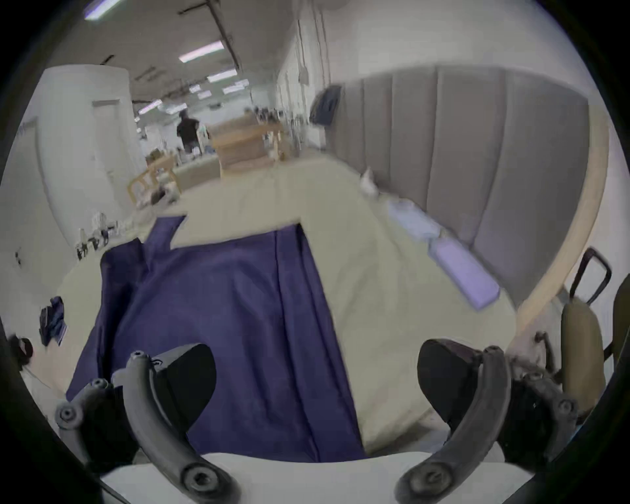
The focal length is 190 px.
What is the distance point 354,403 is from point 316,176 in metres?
0.728

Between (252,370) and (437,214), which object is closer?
(252,370)

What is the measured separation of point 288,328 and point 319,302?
2.43 inches

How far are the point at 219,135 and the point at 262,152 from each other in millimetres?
362

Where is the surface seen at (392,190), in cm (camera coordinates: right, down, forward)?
(23.9, -19.2, 52.4)

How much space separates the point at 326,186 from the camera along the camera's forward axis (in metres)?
0.611

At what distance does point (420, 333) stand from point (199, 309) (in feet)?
1.146

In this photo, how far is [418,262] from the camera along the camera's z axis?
0.313 m

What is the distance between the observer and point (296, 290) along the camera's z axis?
29.1 centimetres

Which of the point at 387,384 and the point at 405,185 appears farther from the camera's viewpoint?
the point at 405,185

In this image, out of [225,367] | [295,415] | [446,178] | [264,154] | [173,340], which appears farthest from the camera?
[264,154]

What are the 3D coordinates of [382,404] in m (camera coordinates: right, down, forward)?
(0.076, 0.171, 0.156)

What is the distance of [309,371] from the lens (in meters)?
0.197

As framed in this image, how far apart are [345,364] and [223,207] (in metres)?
0.589

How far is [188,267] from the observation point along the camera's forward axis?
357 millimetres

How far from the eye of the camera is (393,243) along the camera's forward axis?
14.13 inches

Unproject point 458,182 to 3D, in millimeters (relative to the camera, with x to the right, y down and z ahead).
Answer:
(291, -142, 289)

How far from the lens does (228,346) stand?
0.734 feet

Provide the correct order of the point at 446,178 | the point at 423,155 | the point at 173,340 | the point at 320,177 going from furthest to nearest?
the point at 320,177 → the point at 423,155 → the point at 446,178 → the point at 173,340

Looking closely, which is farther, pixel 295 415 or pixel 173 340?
pixel 173 340

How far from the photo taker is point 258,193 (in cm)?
63.3

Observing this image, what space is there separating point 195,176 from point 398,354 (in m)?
2.310

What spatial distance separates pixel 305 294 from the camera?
286 millimetres
